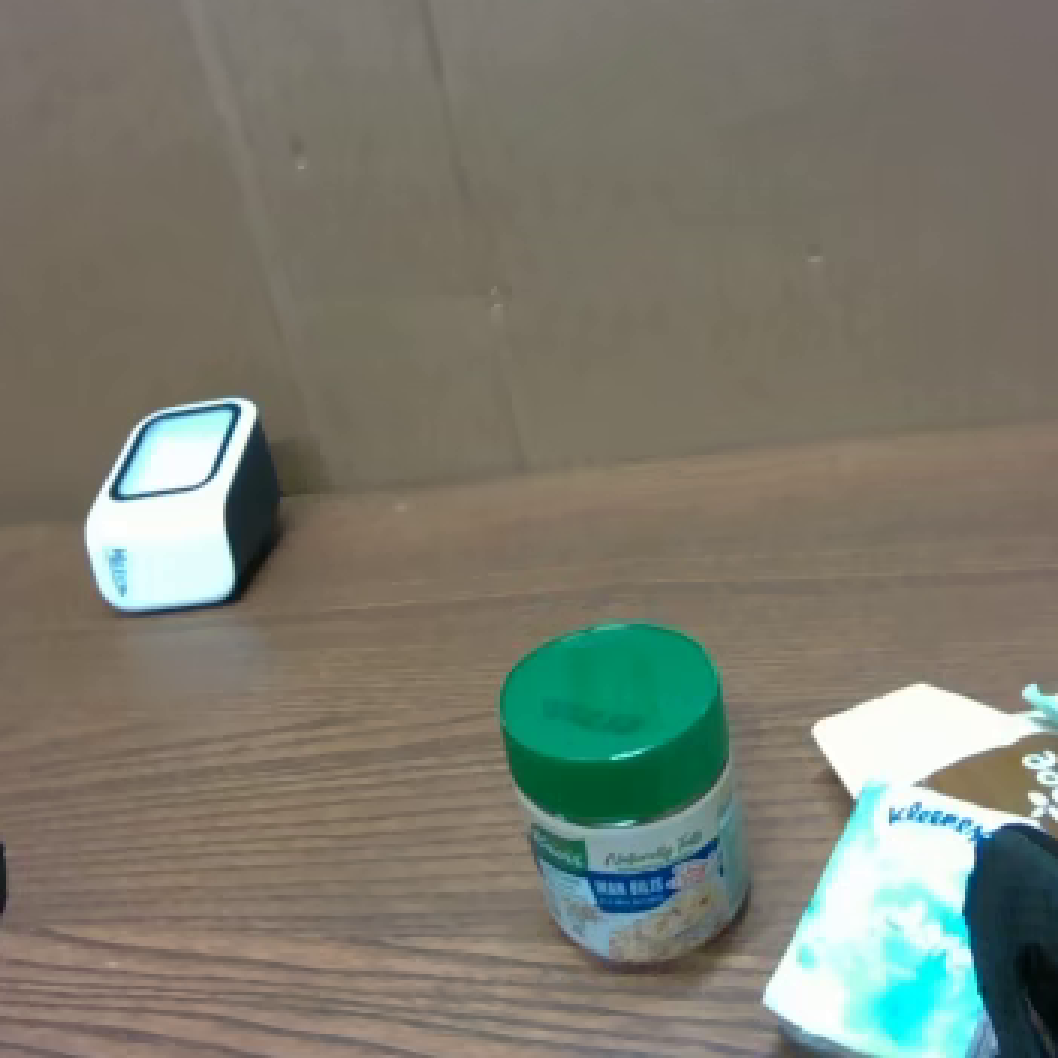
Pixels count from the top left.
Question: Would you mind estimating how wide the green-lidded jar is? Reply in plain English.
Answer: I'd say 5.9 cm.

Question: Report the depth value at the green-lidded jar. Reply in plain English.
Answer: About 28.0 cm.

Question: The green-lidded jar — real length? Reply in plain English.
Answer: My estimate is 9.9 cm.

